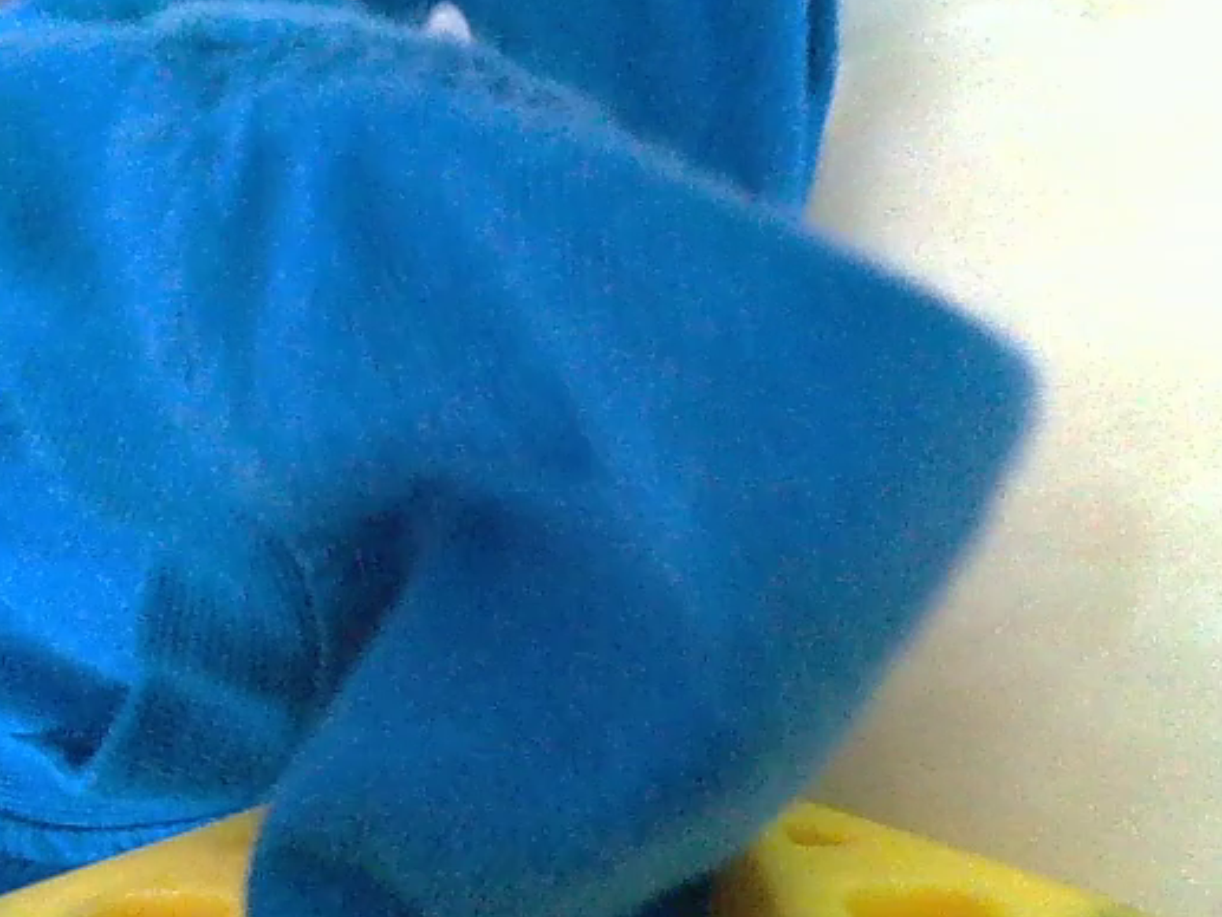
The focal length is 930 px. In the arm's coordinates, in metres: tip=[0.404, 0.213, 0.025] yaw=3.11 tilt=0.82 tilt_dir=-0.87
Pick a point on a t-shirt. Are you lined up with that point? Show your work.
T-shirt: pixel (367, 379)
Where the gripper would land if lowered straight down: (614, 806)
Gap right in the image ~ -0.001 m
Gap up in the image ~ 0.042 m
Image right, in the arm's axes = (cos(yaw), sin(yaw)) = (cos(3.11), sin(3.11)) = (-1.000, 0.032)
Image up, in the arm's axes = (-sin(yaw), cos(yaw)) = (-0.032, -1.000)
Move = gap right * image right + gap up * image up = -0.001 * (-1.000, 0.032) + 0.042 * (-0.032, -1.000) = (0.000, -0.042) m
Goal = tip + move = (0.404, 0.213) + (0.000, -0.042) = (0.404, 0.171) m
Length of the move = sqrt(0.000**2 + (-0.042)**2) = 0.042 m
Lined up (within 0.02 m)? 0.042 >= 0.02, so no
